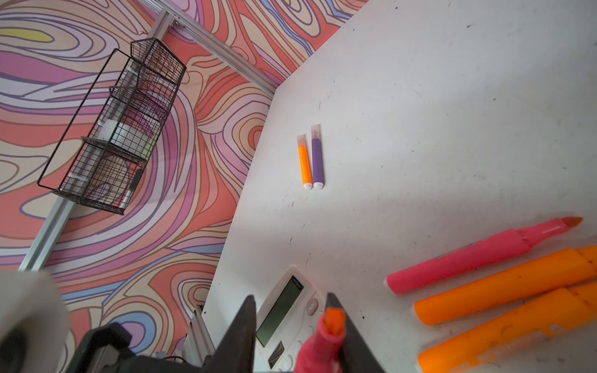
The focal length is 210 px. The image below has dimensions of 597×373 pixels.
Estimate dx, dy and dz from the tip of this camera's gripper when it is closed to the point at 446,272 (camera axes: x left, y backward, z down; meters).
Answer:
(-0.120, -0.060, 0.010)

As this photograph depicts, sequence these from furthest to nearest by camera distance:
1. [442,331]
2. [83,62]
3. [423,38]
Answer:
1. [83,62]
2. [423,38]
3. [442,331]

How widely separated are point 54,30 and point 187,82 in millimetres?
293

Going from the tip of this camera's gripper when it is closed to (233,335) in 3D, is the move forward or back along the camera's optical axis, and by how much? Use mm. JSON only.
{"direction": "back", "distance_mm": 24}

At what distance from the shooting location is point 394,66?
0.962 ft

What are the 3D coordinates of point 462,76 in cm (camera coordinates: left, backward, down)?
(-17.6, -20.9, -10.3)

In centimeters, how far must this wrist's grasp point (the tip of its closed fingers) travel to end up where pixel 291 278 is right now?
16.5

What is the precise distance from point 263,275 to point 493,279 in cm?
31.5

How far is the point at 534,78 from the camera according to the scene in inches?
6.36

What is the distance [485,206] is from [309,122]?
13.08 inches

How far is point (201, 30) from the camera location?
656 millimetres

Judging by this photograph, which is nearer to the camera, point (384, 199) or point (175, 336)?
point (384, 199)

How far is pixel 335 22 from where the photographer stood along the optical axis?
1.702ft

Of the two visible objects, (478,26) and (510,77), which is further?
(478,26)

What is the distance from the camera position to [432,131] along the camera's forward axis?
21.3 centimetres

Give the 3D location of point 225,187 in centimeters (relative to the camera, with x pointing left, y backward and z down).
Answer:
(20.1, -68.7, 0.4)

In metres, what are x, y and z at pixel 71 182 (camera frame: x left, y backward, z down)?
(0.489, -0.474, -0.007)

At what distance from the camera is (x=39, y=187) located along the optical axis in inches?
18.54

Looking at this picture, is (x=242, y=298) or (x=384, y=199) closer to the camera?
(x=384, y=199)

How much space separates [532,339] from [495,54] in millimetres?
213

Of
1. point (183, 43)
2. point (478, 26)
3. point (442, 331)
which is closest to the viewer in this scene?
point (442, 331)

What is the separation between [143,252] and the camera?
56.6cm

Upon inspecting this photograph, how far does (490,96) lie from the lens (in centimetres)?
18.2

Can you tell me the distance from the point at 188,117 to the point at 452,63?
641 millimetres

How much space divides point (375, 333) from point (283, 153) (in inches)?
14.77

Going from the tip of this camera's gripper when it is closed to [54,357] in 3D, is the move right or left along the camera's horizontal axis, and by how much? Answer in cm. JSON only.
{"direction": "left", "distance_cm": 6.3}

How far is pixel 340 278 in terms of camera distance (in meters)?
0.240
